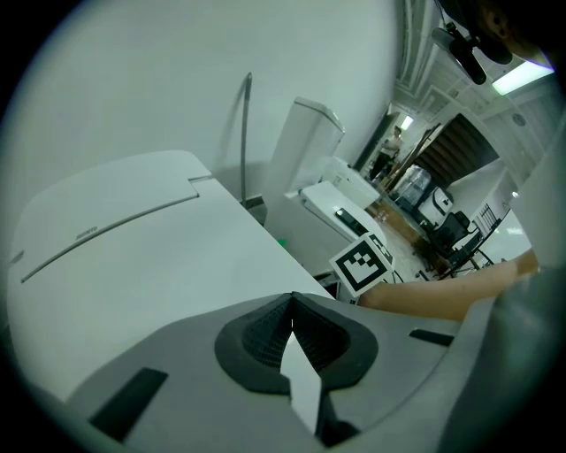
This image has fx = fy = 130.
Who is nearer to the camera, point 217,281 or point 225,178?
point 217,281
From the camera, how far is point 200,153? In inches, please.
18.7 inches
How far is it from point 225,178 over to point 217,281? In inches, please.
27.4 inches
Tell me which of point 332,279 and point 310,231 is more distant from the lens.
point 310,231
please estimate depth for point 212,272
In inches, please.
5.1 inches
